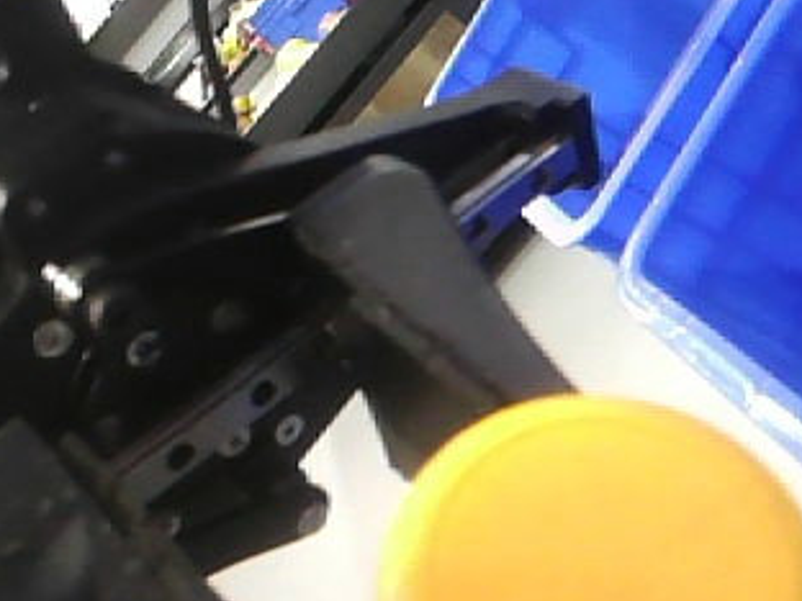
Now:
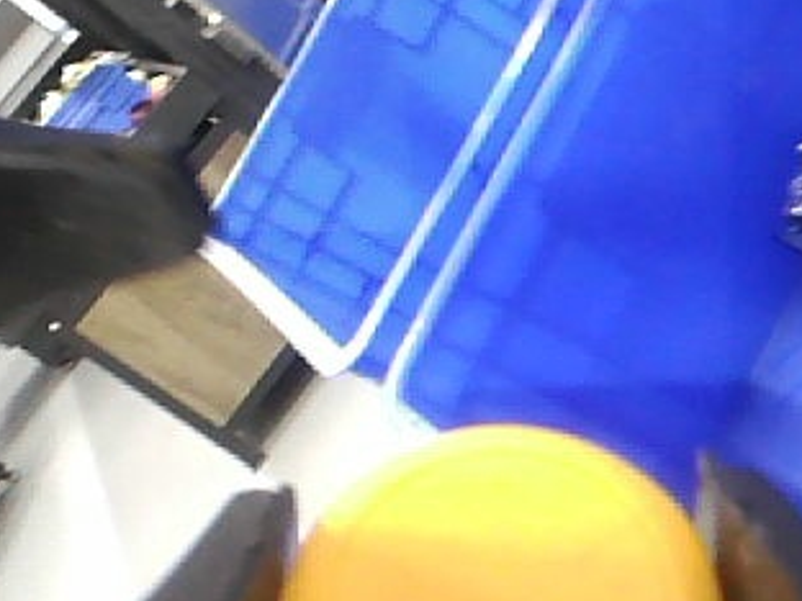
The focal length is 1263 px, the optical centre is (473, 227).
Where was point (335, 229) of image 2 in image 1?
hidden
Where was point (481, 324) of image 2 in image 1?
[724, 202]
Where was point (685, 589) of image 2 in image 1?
moved
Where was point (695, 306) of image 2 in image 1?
out of view
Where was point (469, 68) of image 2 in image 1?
out of view
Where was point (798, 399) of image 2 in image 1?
out of view
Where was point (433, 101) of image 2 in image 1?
out of view
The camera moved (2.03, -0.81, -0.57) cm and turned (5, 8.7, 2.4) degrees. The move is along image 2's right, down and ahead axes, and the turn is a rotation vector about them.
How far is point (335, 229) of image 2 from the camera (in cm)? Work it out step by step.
Match in image 1: hidden, so can't triangulate
Estimated depth ~ 97.0 cm
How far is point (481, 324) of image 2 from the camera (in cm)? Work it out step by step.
Match in image 1: (724, 202)
Lens distortion: small
Without the rotation = (724, 202) rotated by (-5, -8.7, -2.4) degrees = (530, 306)
Shift in x = 530 - 481 = 49 px
Pixels from centre = 530 - 473 = 57 px
Depth = (focal length * move right - pixels from centre * move ahead) / shift = (1263 * 2.03 - 57 * (-0.57)) / 49 = (2563.89 - (-32.49)) / 49 = 2596.38 / 49 = 53.0 cm
